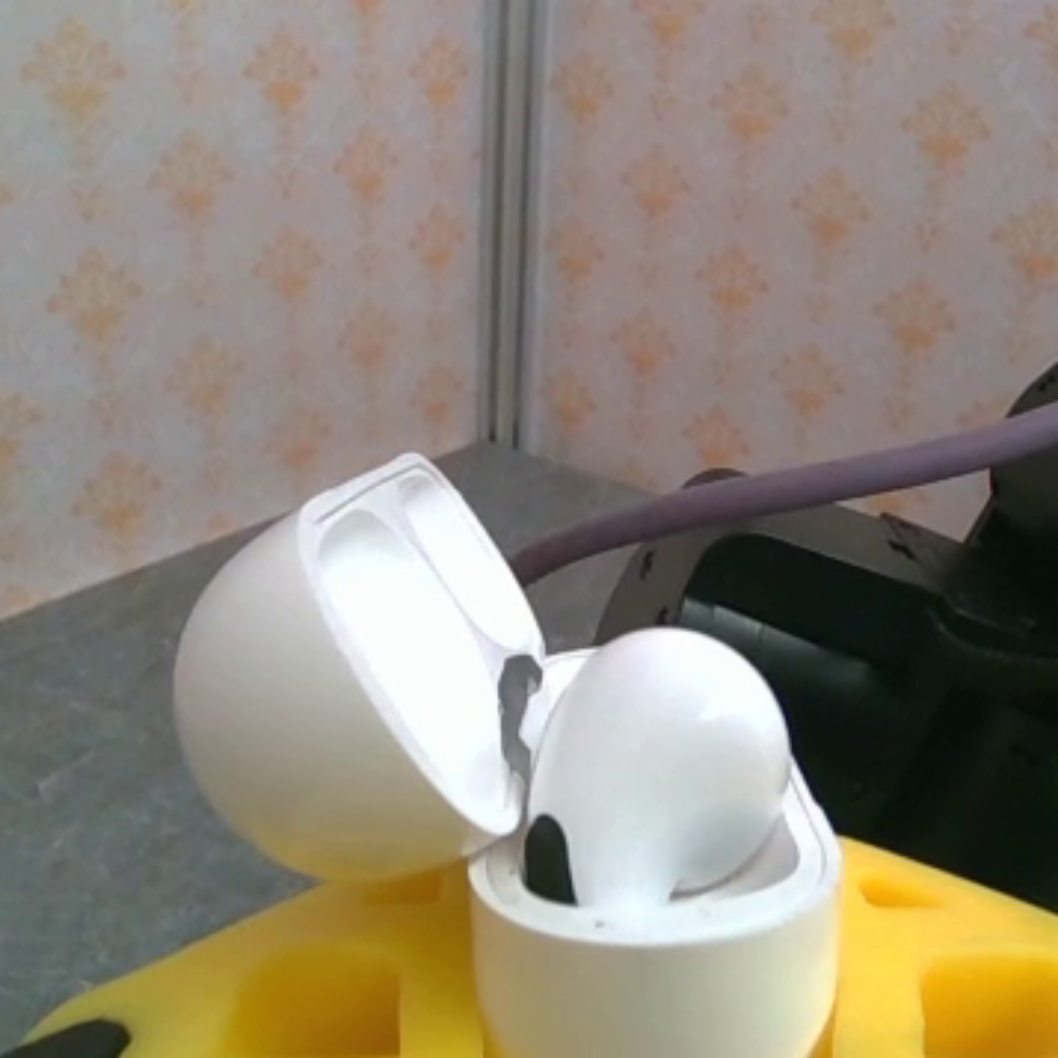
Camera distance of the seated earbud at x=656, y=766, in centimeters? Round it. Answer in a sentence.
The seated earbud at x=656, y=766 appears at a camera distance of 6 centimeters.
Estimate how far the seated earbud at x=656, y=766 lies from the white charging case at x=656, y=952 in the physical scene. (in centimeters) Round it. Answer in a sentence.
The distance separating the white charging case at x=656, y=952 and the seated earbud at x=656, y=766 is roughly 1 centimeter.
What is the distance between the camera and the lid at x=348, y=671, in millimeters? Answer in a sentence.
The lid at x=348, y=671 lies at roughly 55 millimeters from the camera.
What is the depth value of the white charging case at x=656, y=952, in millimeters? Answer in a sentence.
The estimated depth of the white charging case at x=656, y=952 from the camera is 56 millimeters.
